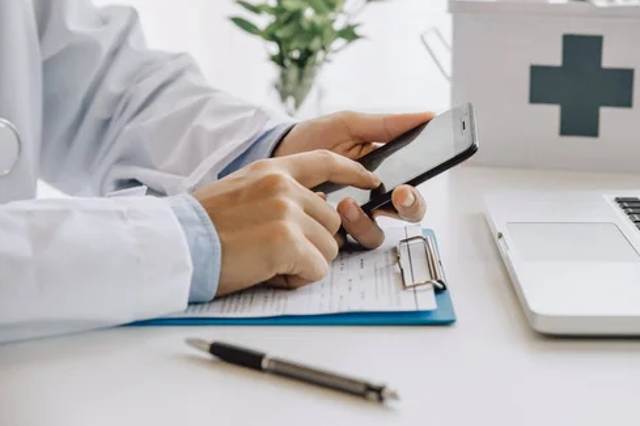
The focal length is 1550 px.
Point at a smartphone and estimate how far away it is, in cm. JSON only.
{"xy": [412, 158], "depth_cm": 115.1}
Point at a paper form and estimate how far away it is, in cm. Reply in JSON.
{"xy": [339, 288], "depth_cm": 106.4}
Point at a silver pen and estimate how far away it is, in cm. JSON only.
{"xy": [293, 370], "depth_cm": 93.9}
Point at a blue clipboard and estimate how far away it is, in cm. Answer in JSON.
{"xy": [331, 320], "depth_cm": 101.3}
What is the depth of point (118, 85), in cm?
140.0
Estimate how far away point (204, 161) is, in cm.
128.6
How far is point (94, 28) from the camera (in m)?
1.424
